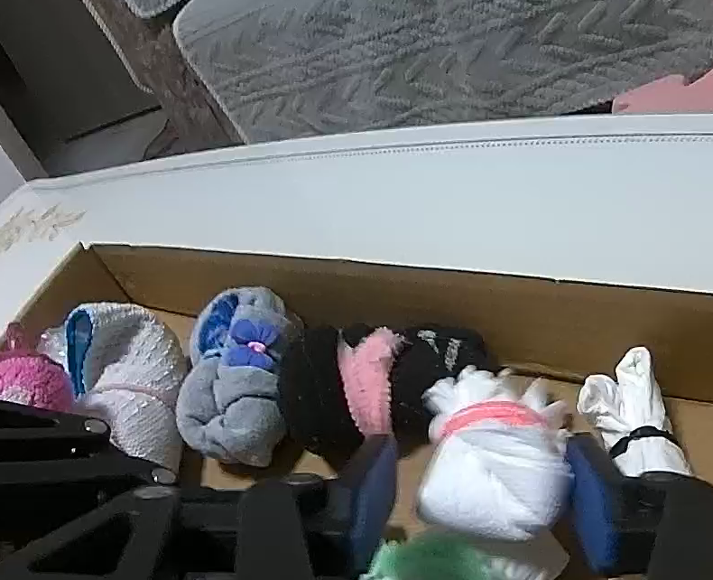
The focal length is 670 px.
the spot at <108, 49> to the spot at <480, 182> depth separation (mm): 1774
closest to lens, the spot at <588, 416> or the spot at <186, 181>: spot at <588, 416>
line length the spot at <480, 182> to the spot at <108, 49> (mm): 2136
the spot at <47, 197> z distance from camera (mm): 571
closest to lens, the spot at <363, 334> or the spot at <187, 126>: spot at <363, 334>
